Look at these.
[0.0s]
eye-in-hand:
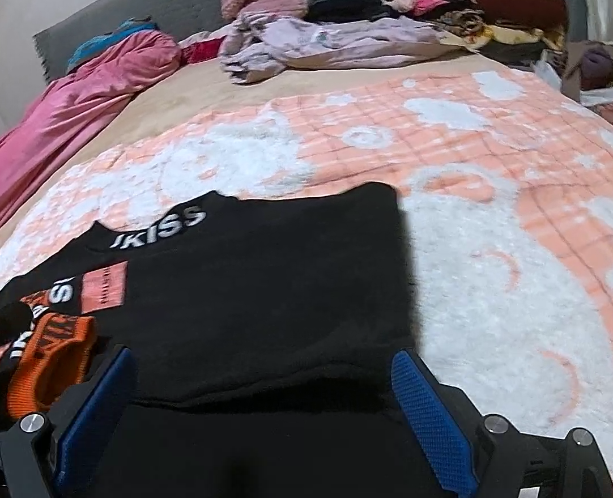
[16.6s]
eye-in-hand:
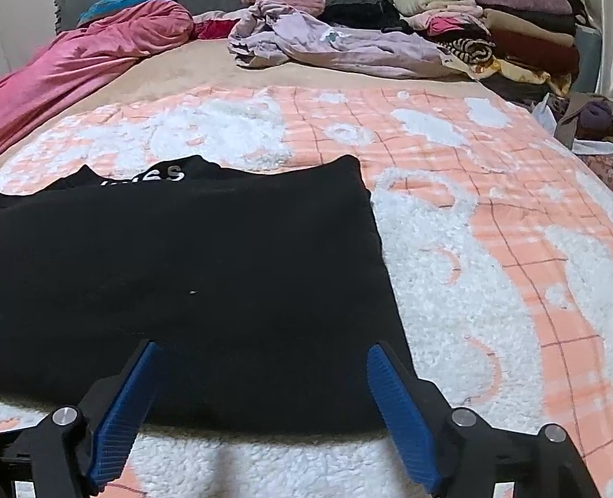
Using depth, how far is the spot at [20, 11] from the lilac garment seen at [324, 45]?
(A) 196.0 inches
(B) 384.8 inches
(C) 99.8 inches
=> C
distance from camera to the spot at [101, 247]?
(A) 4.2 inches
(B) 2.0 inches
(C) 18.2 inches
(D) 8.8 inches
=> D
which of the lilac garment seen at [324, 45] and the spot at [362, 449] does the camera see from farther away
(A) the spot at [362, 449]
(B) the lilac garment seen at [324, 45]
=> B
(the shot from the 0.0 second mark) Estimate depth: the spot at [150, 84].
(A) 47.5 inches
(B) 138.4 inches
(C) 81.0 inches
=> A
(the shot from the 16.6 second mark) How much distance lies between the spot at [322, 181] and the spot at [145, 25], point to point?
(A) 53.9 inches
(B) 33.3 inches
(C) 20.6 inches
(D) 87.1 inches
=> A
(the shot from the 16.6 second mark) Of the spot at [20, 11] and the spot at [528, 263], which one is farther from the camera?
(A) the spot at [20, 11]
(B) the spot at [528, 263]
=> A
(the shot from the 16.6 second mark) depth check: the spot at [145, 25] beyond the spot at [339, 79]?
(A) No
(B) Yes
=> B
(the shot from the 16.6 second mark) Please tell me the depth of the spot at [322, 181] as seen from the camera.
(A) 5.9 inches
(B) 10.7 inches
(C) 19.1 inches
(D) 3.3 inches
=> B
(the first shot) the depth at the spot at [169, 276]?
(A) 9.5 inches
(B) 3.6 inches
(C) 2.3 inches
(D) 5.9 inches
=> A
